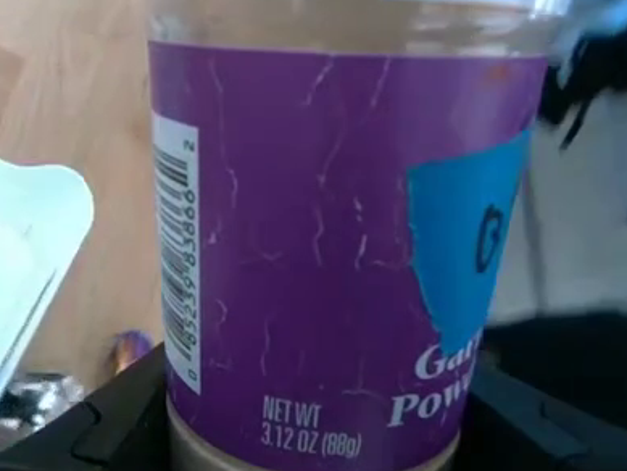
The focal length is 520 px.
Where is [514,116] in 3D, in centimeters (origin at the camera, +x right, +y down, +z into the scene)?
(2.0, -1.2, 5.6)

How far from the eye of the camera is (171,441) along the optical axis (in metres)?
0.074

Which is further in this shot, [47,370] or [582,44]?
[582,44]

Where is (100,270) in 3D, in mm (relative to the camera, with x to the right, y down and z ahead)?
(-131, 21, 306)

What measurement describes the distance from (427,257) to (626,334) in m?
0.800

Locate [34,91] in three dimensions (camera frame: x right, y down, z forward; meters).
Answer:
(-0.179, -0.093, 0.318)

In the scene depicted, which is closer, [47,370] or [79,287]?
[47,370]

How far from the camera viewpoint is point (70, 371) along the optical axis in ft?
0.898

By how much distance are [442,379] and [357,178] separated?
2.8cm

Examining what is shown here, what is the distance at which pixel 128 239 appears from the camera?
12.79 inches

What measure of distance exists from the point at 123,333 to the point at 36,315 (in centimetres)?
8.6

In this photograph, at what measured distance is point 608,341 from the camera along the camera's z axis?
2.448 ft

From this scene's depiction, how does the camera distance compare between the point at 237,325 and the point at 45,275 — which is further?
the point at 45,275

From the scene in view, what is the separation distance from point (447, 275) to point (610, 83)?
2.568 ft

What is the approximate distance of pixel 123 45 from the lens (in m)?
0.377

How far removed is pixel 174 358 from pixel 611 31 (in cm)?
78.1

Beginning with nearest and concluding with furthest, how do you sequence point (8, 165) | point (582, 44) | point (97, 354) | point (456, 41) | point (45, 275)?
point (456, 41), point (8, 165), point (45, 275), point (97, 354), point (582, 44)

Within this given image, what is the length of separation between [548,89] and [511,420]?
2.603 feet

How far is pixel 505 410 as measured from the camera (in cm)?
7.3

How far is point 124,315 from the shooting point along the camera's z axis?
30.6 cm

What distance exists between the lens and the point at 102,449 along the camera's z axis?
5.7 cm

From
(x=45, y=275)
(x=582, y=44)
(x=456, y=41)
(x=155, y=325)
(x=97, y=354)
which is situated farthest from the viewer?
(x=582, y=44)

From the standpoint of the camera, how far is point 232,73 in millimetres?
49
